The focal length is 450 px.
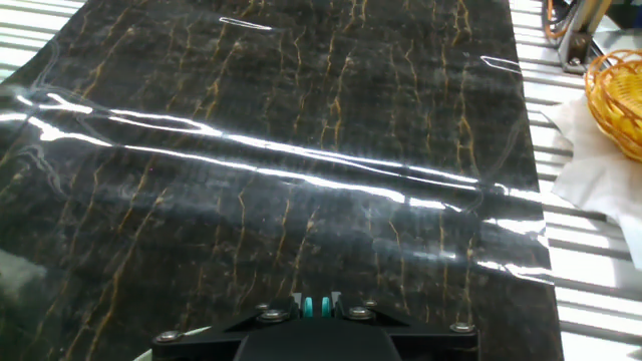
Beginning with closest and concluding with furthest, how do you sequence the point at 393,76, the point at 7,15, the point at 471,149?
the point at 471,149 < the point at 393,76 < the point at 7,15

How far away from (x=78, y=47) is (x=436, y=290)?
0.523 meters

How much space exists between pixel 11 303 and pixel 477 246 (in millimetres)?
399

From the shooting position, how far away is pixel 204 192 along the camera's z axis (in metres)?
0.444

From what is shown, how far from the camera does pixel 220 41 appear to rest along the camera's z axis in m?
0.602

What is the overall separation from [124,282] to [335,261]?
0.587 ft

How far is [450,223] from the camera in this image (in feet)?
1.415

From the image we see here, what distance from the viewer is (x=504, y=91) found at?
555 millimetres

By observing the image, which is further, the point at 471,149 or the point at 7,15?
the point at 7,15

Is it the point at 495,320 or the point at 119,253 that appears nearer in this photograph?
the point at 495,320

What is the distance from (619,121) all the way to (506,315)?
235 millimetres

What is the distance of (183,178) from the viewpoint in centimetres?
45.3

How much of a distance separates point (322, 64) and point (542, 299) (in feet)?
1.194

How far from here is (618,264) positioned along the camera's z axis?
410 mm

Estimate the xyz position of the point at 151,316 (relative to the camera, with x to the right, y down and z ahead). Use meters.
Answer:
(-0.138, 0.112, 0.364)

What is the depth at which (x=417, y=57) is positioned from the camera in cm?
59.3

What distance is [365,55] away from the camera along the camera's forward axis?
0.593 metres

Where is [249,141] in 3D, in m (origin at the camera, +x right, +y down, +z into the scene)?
(-0.081, -0.037, 0.489)

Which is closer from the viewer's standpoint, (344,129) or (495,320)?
(495,320)

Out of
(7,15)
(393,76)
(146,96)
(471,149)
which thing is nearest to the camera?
(471,149)

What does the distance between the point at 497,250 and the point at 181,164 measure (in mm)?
318

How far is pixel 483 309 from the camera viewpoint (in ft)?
1.240

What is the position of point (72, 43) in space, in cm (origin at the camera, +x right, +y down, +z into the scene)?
(-32.4, -17.1, 58.8)
